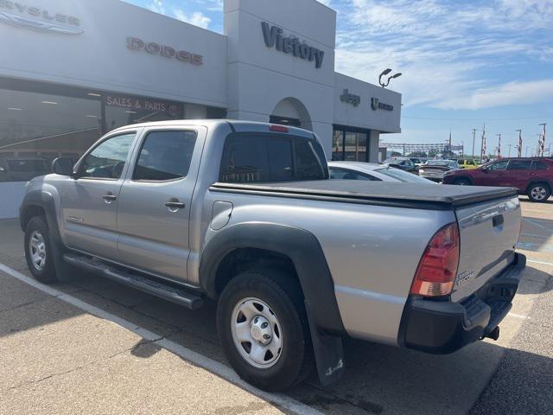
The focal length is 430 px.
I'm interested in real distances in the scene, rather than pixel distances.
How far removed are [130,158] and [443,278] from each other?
306 centimetres

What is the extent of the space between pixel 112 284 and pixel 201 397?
2933 mm

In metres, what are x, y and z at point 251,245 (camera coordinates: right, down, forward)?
(-0.17, 0.26, 2.95)

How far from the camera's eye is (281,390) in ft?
9.71

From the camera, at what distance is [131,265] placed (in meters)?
4.06

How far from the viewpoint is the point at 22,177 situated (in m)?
10.6

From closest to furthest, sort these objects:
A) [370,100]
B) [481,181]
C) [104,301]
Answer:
[104,301], [481,181], [370,100]

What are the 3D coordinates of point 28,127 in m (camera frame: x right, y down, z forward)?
(-6.11, -1.96, 10.62)

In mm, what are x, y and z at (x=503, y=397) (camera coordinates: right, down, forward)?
(1594, 1333, 3035)

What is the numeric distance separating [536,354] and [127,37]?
36.6ft

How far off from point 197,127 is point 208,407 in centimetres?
217

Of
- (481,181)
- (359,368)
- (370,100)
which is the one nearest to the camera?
(359,368)

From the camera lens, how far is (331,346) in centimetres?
280

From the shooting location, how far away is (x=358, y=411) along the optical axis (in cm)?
285

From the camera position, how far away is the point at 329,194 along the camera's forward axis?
8.85ft

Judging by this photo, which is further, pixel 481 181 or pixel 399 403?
pixel 481 181

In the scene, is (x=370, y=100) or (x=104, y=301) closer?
(x=104, y=301)

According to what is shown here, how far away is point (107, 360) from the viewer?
3.41 meters

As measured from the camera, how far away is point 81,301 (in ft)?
15.6

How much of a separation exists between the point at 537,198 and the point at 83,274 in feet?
57.9

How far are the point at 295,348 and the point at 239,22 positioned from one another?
12991mm

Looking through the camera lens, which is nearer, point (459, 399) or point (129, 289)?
point (459, 399)

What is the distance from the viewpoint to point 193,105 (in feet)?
45.0
